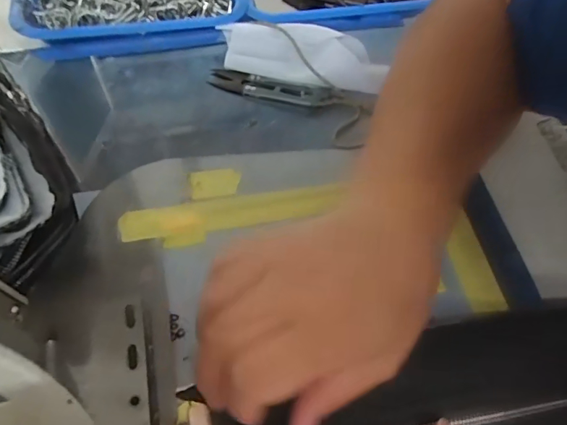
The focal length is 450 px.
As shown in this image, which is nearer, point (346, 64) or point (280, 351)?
point (280, 351)

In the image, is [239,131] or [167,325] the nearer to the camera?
[167,325]

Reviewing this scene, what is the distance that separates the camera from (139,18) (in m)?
0.440

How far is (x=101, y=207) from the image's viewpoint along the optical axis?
1.101 feet

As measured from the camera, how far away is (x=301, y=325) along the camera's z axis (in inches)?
7.85

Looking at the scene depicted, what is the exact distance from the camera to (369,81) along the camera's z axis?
39.9cm

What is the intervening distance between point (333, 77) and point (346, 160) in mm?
85

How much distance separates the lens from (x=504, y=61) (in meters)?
0.309

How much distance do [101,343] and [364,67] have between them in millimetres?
310

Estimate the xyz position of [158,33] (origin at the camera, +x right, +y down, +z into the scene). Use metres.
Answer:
(-0.119, -0.171, 0.428)

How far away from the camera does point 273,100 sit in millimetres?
393

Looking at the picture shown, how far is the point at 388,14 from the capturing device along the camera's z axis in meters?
0.454

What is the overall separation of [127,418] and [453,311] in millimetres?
218

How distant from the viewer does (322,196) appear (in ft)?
1.139

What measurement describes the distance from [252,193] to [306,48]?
0.156 m

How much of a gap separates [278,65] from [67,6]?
8.67 inches

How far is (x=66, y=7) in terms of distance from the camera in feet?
1.435

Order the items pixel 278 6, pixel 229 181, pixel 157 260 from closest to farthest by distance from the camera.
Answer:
1. pixel 157 260
2. pixel 229 181
3. pixel 278 6

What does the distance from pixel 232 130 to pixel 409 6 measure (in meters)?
0.231

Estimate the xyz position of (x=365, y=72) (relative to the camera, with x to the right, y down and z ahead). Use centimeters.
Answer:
(7.4, -12.6, 40.2)

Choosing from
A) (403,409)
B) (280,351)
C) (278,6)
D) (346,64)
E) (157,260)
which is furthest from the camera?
(278,6)

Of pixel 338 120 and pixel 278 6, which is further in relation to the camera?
pixel 278 6

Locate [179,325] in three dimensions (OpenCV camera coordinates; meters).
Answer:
(-0.069, 0.075, 0.296)
